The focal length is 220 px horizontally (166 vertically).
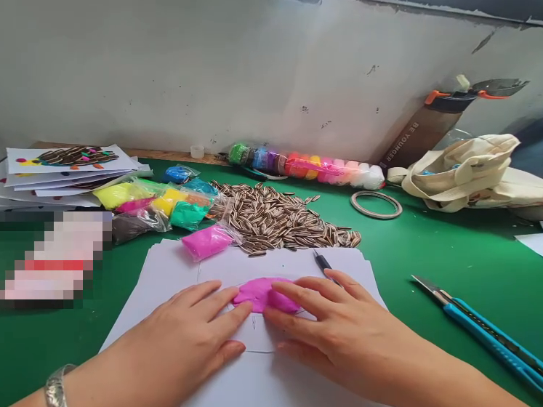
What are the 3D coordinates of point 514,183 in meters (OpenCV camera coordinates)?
(0.410, -0.045, 0.438)

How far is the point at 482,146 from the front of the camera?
17.13 inches

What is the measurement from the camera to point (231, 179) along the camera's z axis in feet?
1.48

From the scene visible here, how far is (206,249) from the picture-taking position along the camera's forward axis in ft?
0.93

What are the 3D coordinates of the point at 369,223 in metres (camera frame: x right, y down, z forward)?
(0.166, 0.046, 0.410)

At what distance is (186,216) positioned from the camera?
1.032ft

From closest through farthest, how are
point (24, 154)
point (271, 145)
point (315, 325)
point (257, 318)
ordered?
point (315, 325) < point (257, 318) < point (24, 154) < point (271, 145)

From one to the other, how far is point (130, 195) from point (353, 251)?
1.190 feet

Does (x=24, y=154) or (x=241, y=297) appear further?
(x=24, y=154)

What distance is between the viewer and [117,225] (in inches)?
10.91

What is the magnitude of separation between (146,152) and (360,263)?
1.644 feet

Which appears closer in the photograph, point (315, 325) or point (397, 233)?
point (315, 325)

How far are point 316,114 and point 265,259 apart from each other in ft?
1.30

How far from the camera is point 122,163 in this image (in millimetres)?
344

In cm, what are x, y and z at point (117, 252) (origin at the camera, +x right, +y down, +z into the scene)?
(-20.5, 8.6, 27.4)

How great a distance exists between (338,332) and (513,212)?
57.9 cm

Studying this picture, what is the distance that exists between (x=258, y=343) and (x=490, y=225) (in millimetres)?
520

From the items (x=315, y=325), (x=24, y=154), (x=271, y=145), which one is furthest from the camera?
(x=271, y=145)

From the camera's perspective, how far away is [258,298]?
10.12 inches

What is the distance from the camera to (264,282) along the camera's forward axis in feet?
0.90

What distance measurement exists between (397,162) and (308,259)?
0.39 meters

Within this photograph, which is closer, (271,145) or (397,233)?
(397,233)

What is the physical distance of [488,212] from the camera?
51.7cm
